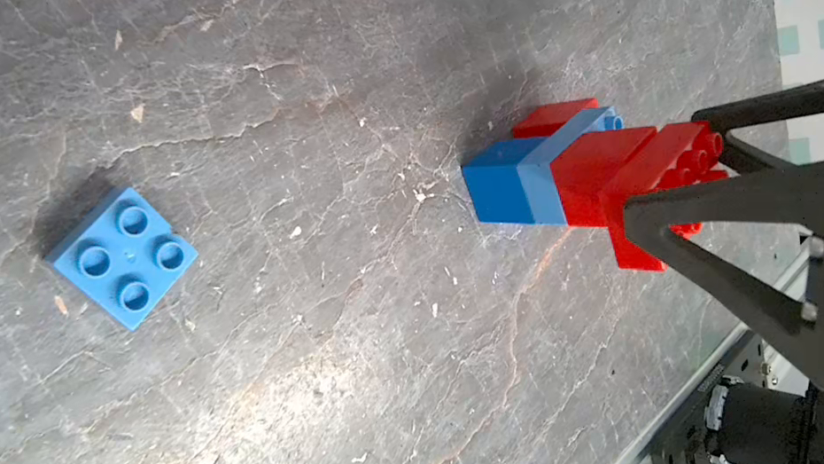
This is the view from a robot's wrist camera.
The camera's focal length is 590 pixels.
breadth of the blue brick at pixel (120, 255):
0.033 m
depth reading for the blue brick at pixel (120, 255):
0.188 m
